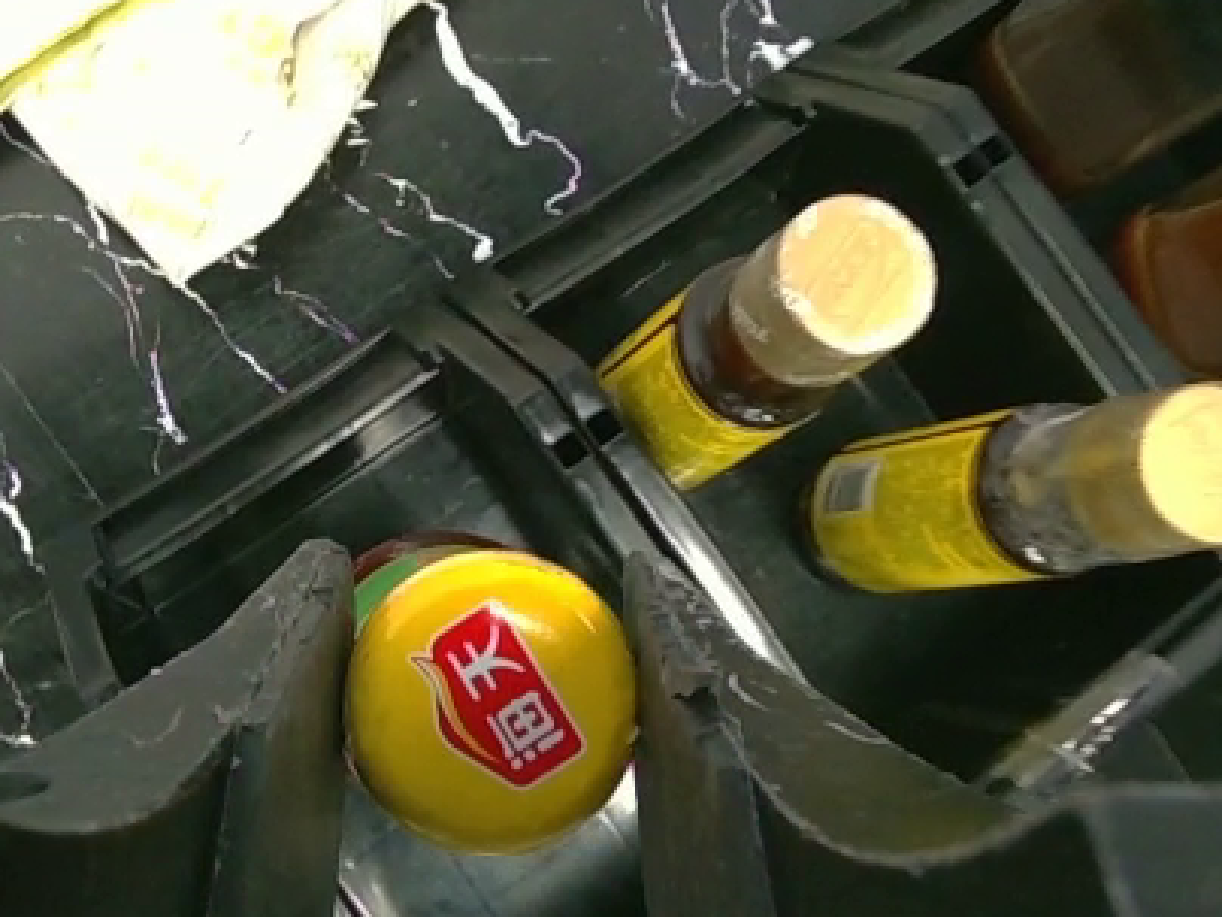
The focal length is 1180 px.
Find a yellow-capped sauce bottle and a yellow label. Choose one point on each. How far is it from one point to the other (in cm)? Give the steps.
Yellow-capped sauce bottle: pixel (772, 328), depth ≈ 20.3 cm
Yellow label: pixel (893, 503), depth ≈ 28.1 cm
Difference in the image plane ≈ 5.8 cm
Depth difference = 28.1 - 20.3 = 7.8 cm
Straight-line distance = √(difference in the image plane² + depth difference²) = √(5.8² + 7.8²) = 9.7 cm
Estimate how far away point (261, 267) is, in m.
0.34
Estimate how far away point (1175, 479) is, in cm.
19.8
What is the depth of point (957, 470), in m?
0.26
